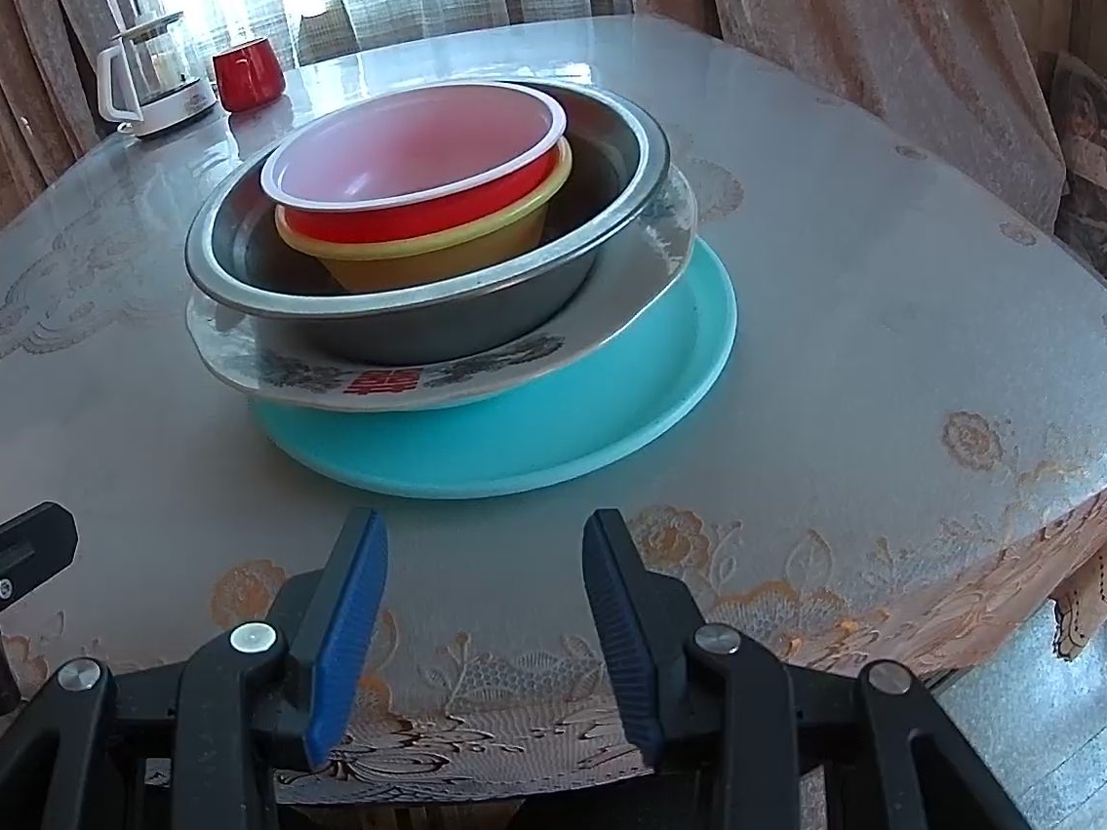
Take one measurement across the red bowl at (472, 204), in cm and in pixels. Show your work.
Real span ≈ 8.3 cm
Edges: (299, 233), (545, 179)
Apparent span = √((545 − 299)² + (233 − 179)²) = 252 px
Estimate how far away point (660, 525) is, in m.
0.16
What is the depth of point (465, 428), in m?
0.20
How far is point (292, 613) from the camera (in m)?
0.08
